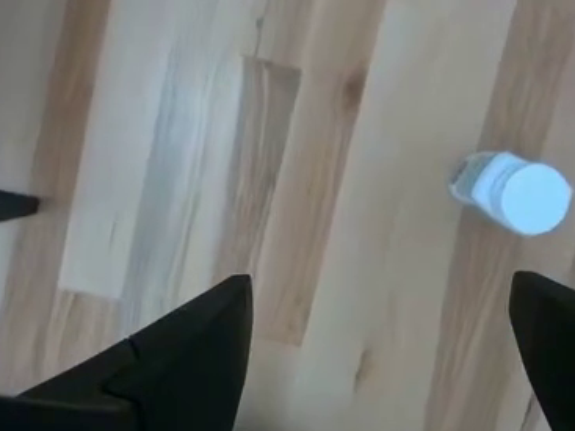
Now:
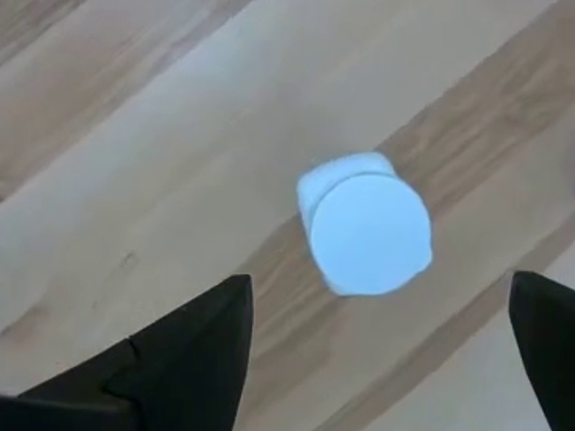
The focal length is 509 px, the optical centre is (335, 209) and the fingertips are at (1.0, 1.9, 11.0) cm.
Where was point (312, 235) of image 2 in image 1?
[507, 221]
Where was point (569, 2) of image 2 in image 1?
out of view
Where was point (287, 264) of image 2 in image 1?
[476, 242]
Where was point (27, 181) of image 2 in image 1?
[314, 292]
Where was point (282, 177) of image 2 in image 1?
[438, 193]
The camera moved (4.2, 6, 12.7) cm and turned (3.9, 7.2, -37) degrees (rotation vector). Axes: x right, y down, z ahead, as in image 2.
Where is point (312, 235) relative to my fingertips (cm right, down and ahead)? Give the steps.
In image 1: (507, 221)
Lens distortion: small
Corrected for the turn = (507, 221) rotated by (-3.9, -7.2, 37) degrees = (393, 332)
Disparity in y = 332 - 235 = 97 px
Pixels from centre = 332 - 209 = 123 px
Depth = (focal length * move down - pixels from centre * move ahead) / disparity = (509 * 6 - 123 * 12.7) / 97 = (3054 - 1562.1) / 97 = 1491.9 / 97 = 15.4 cm
Right of the camera = (x - centre x) * depth / focal length = (312 - 335) * 15.4 / 509 = -0.7 cm
Down from the camera = (y - centre y) * depth / focal length = (235 - 209) * 15.4 / 509 = 0.8 cm
Offset = (right, down, depth) - fingertips = (-0.7, 0.8, 15.4) - (1.0, 1.9, 11.0) = (-1.7, -1.1, 4.4) cm
Between the fingers? no
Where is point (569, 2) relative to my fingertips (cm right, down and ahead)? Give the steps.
In image 1: out of view, so can't triangulate
Estimated depth: about 24.9 cm
Right of the camera: about 11.6 cm
Down from the camera: about -10.2 cm
Offset = (right, down, depth) - fingertips = (11.6, -10.2, 24.9) - (1.0, 1.9, 11.0) = (10.6, -12.1, 13.9) cm
Between the fingers? no
